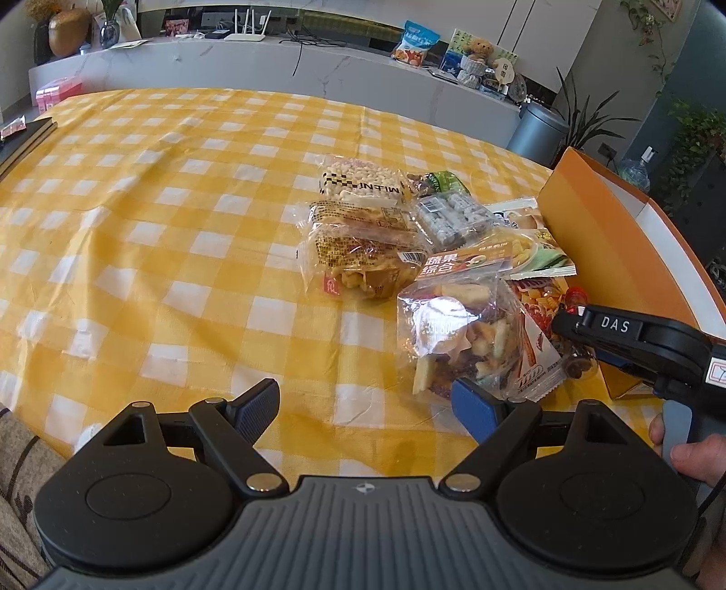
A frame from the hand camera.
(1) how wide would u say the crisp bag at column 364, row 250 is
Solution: About 3.7 in
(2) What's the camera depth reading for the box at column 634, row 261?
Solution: About 9.6 in
